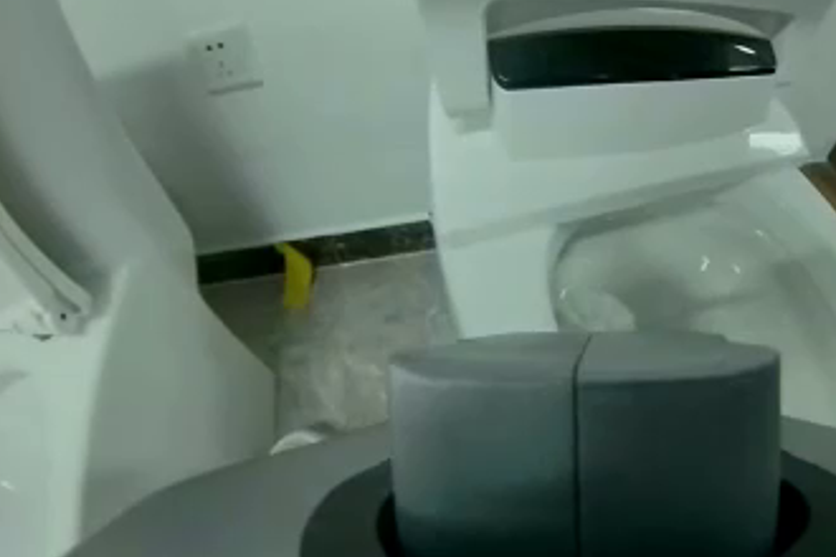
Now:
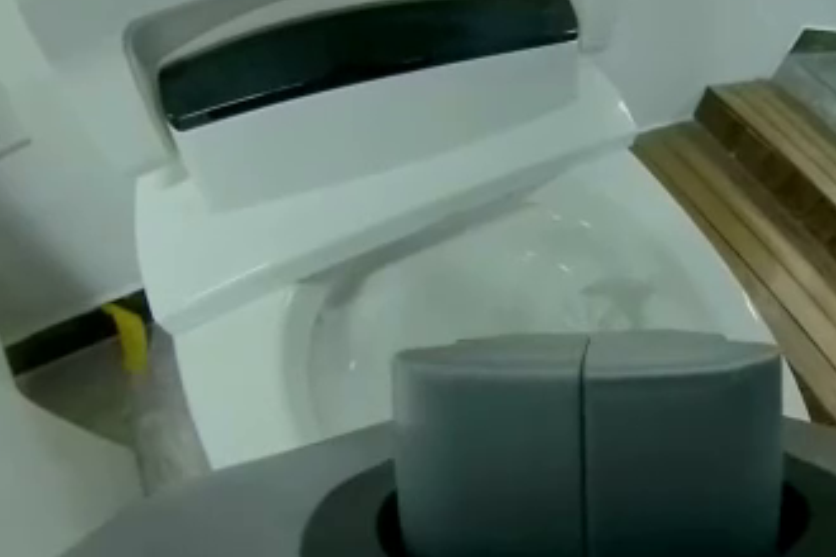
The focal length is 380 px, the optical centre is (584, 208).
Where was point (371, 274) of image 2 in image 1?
[579, 240]
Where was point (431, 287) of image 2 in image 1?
[619, 263]
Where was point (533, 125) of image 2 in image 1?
[734, 137]
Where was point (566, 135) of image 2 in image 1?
[756, 149]
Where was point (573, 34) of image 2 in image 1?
[773, 69]
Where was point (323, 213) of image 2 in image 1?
[587, 176]
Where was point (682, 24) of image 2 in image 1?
[828, 69]
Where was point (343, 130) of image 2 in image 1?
[615, 115]
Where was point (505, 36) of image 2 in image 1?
[728, 64]
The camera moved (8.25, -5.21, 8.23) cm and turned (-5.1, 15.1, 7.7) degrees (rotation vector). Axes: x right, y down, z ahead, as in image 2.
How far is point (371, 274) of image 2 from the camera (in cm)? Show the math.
Match in image 1: (579, 240)
Lens distortion: too large to triangulate
Depth by eye ~ 33.2 cm
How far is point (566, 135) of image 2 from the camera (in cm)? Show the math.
Match in image 1: (756, 149)
Lens distortion: too large to triangulate
Depth by eye ~ 33.0 cm
